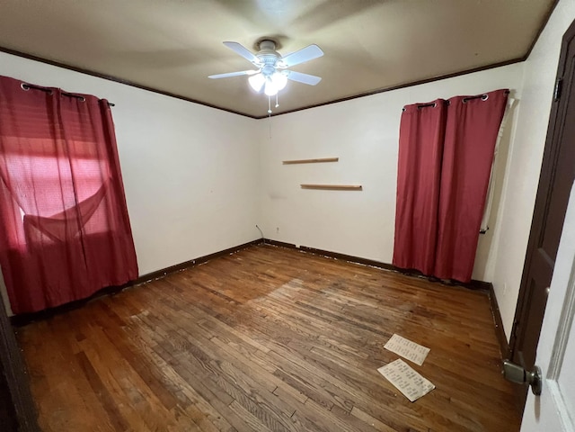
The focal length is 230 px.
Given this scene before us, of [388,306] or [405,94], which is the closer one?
[388,306]

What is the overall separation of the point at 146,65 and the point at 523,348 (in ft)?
12.2

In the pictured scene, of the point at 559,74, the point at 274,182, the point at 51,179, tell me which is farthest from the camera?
the point at 274,182

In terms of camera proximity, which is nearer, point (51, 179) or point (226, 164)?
point (51, 179)

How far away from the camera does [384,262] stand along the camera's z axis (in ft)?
10.7

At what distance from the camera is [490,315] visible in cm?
220

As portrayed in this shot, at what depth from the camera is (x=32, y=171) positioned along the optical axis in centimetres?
205

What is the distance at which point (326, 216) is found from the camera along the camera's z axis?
3.75m

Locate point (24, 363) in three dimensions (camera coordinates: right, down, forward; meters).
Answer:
(-1.92, 1.07, 1.68)

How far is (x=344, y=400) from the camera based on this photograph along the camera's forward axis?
4.61 ft

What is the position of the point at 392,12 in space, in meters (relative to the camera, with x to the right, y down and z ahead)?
(0.71, -1.37, 1.56)

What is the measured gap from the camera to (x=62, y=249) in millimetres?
2264

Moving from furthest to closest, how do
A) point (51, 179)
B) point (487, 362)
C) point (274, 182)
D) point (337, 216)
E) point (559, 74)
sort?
point (274, 182)
point (337, 216)
point (51, 179)
point (487, 362)
point (559, 74)

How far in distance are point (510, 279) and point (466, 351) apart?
26.6 inches

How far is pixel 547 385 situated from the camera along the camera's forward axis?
0.52 meters

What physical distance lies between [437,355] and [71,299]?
3386 millimetres

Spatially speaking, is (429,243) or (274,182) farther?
(274,182)

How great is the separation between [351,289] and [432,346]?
102cm

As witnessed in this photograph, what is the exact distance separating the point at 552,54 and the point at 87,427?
356 cm

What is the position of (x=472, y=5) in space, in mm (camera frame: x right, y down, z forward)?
(1195, -1358, 1492)

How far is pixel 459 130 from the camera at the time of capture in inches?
97.8

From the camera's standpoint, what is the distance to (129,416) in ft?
4.36

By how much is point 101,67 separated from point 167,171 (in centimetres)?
122
